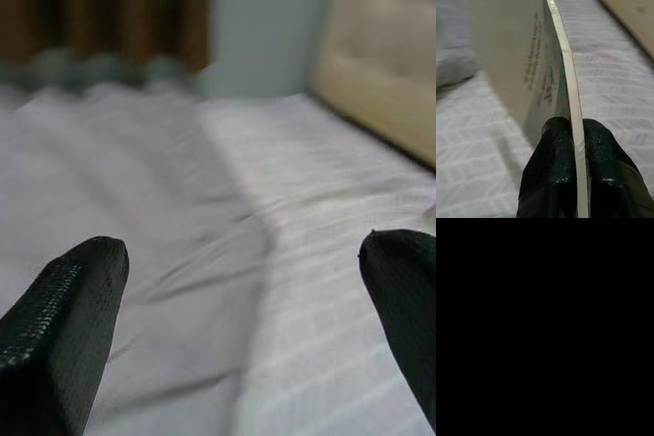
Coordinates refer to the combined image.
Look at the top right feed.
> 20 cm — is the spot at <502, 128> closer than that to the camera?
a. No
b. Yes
a.
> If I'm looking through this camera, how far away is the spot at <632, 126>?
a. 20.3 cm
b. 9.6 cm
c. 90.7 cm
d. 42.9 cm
d.
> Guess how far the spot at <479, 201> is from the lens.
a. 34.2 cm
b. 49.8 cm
a.
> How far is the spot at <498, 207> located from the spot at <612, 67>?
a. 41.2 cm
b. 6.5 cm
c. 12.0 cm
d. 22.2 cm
a.
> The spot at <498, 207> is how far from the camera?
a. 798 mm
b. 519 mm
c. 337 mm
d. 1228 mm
c.
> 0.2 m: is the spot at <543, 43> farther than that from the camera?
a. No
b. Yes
a.
